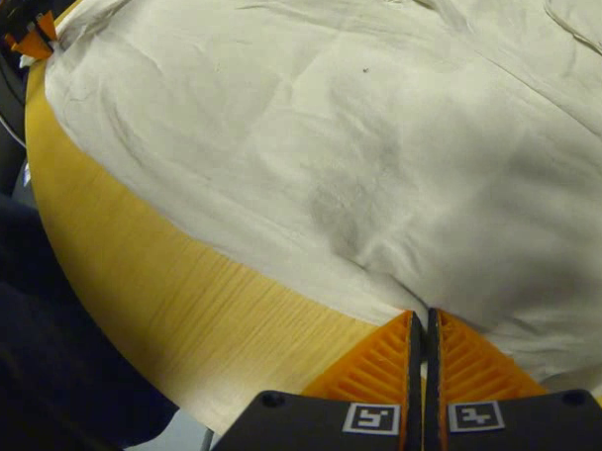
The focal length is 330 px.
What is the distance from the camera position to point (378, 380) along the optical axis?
0.094m

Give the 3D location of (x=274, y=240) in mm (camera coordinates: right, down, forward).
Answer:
(-14, 9, 160)

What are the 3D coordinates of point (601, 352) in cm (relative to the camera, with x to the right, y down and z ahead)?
(14.7, 9.0, 10.0)

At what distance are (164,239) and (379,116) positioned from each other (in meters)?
0.150

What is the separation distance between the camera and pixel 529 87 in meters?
0.124

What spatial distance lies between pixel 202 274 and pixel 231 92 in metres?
0.119

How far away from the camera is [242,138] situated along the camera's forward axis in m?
0.169

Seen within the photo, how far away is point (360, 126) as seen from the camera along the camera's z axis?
150 millimetres

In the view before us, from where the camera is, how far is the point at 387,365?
0.334 ft

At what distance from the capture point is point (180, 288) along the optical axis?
0.180 m

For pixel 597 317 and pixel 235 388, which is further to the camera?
pixel 235 388

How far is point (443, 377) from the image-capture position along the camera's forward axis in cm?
8.8

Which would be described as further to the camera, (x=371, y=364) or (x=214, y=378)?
(x=214, y=378)

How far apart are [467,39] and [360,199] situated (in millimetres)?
127

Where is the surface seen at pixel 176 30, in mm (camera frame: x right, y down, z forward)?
(-124, -167, 203)

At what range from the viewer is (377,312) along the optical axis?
0.477ft

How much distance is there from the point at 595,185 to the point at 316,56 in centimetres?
17.9

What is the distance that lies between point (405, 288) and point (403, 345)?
0.036m

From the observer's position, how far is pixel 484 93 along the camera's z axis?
131 mm

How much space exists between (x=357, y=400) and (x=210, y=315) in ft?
0.369
